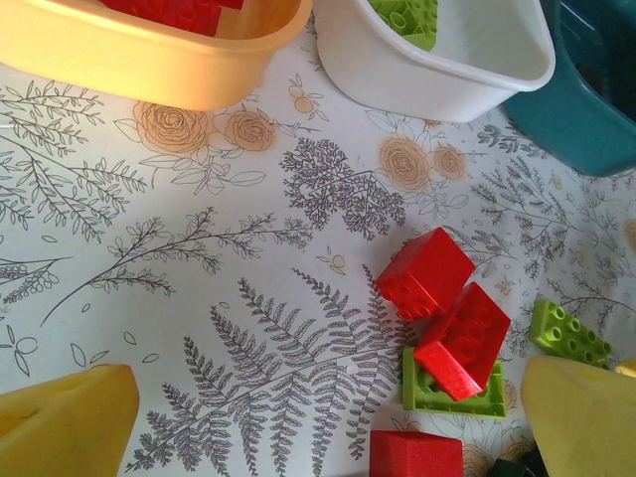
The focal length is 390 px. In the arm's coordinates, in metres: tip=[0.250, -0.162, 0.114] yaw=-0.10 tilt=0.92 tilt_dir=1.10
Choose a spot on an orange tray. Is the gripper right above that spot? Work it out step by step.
Orange tray: pixel (76, 42)
Spot straight below the gripper: (236, 387)
Gap right in the picture ≈ -0.083 m
Gap up in the picture ≈ 0.124 m
Picture right, in the arm's axes = (cos(yaw), sin(yaw)) = (cos(-0.10), sin(-0.10)) = (0.995, -0.100)
Picture up, in the arm's axes = (-sin(yaw), cos(yaw)) = (0.100, 0.995)
Move = gap right × picture right + gap up × picture up = -0.083 × (0.995, -0.100) + 0.124 × (0.100, 0.995) = (-0.070, 0.132) m
New position = tip + move = (0.250, -0.162) + (-0.070, 0.132) = (0.180, -0.030) m
Length of the move = √((-0.070)² + 0.132²) = 0.149 m
Lined up (within 0.02 m)? 0.149 ≥ 0.02, so no
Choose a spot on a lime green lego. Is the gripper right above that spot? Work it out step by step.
Lime green lego: pixel (420, 393)
Spot straight below the gripper: (236, 387)
Gap right in the picture ≈ 0.096 m
Gap up in the picture ≈ -0.003 m
Picture right, in the arm's axes = (cos(yaw), sin(yaw)) = (cos(-0.10), sin(-0.10)) = (0.995, -0.100)
Picture up, in the arm's axes = (-sin(yaw), cos(yaw)) = (0.100, 0.995)
Move = gap right × picture right + gap up × picture up = 0.096 × (0.995, -0.100) + (-0.003) × (0.100, 0.995) = (0.095, -0.013) m
New position = tip + move = (0.250, -0.162) + (0.095, -0.013) = (0.345, -0.175) m
Length of the move = √(0.095² + (-0.013)²) = 0.096 m
Lined up (within 0.02 m)? 0.096 ≥ 0.02, so no
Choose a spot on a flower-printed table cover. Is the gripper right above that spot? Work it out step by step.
Flower-printed table cover: pixel (206, 250)
Spot straight below the gripper: (236, 387)
Gap right in the picture ≈ -0.020 m
Gap up in the picture ≈ 0.063 m
Picture right, in the arm's axes = (cos(yaw), sin(yaw)) = (cos(-0.10), sin(-0.10)) = (0.995, -0.100)
Picture up, in the arm's axes = (-sin(yaw), cos(yaw)) = (0.100, 0.995)
Move = gap right × picture right + gap up × picture up = -0.020 × (0.995, -0.100) + 0.063 × (0.100, 0.995) = (-0.014, 0.065) m
New position = tip + move = (0.250, -0.162) + (-0.014, 0.065) = (0.236, -0.097) m
Length of the move = √((-0.014)² + 0.065²) = 0.066 m
Lined up (within 0.02 m)? 0.066 ≥ 0.02, so no
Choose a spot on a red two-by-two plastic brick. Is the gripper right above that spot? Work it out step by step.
Red two-by-two plastic brick: pixel (458, 348)
Spot straight below the gripper: (236, 387)
Gap right in the picture ≈ 0.102 m
Gap up in the picture ≈ 0.017 m
Picture right, in the arm's axes = (cos(yaw), sin(yaw)) = (cos(-0.10), sin(-0.10)) = (0.995, -0.100)
Picture up, in the arm's axes = (-sin(yaw), cos(yaw)) = (0.100, 0.995)
Move = gap right × picture right + gap up × picture up = 0.102 × (0.995, -0.100) + 0.017 × (0.100, 0.995) = (0.103, 0.007) m
New position = tip + move = (0.250, -0.162) + (0.103, 0.007) = (0.353, -0.155) m
Length of the move = √(0.103² + 0.007²) = 0.103 m
Lined up (within 0.02 m)? 0.103 ≥ 0.02, so no
